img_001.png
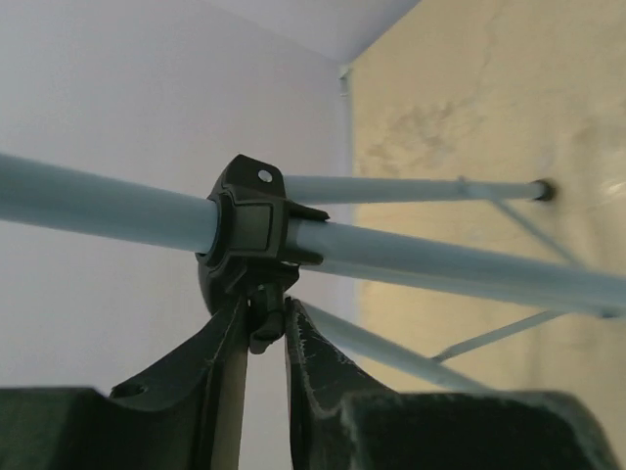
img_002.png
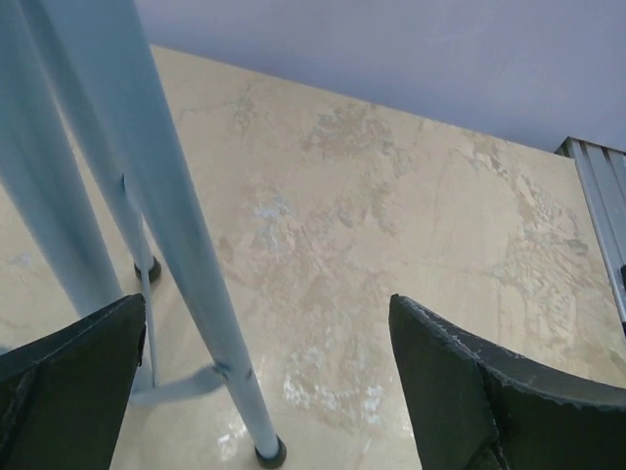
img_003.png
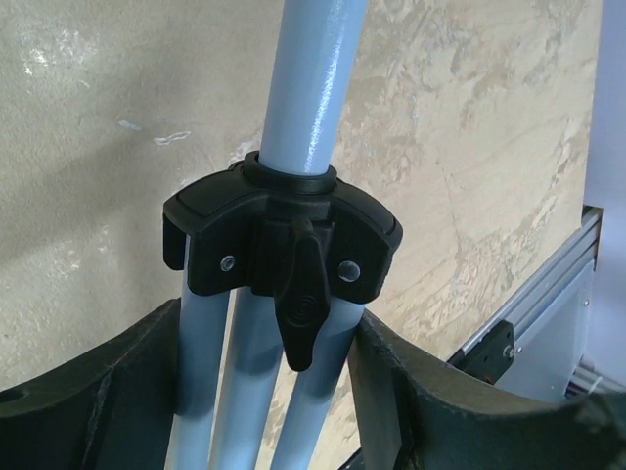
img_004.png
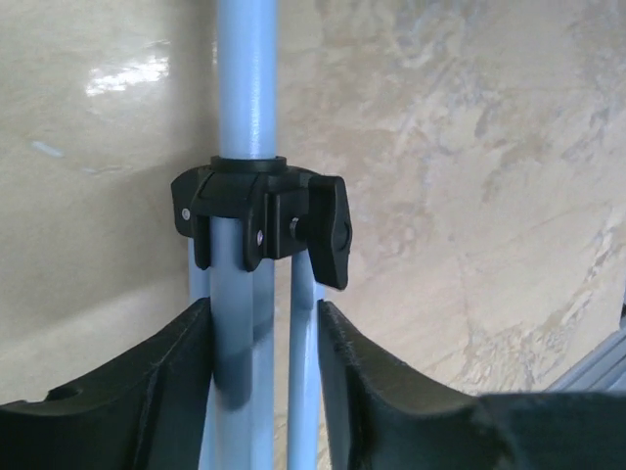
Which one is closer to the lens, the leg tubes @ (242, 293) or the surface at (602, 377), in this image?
Should be the leg tubes @ (242, 293).

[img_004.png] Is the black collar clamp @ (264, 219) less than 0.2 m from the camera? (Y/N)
Y

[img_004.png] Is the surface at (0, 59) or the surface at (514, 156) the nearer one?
The surface at (0, 59), it seems.

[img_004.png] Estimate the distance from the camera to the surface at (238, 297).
The camera is 0.126 m from the surface at (238, 297).

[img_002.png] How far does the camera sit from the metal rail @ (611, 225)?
Somewhere near 0.483 m.

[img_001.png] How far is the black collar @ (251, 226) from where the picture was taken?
About 0.128 m.

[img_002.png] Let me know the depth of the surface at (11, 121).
0.087 m or so.

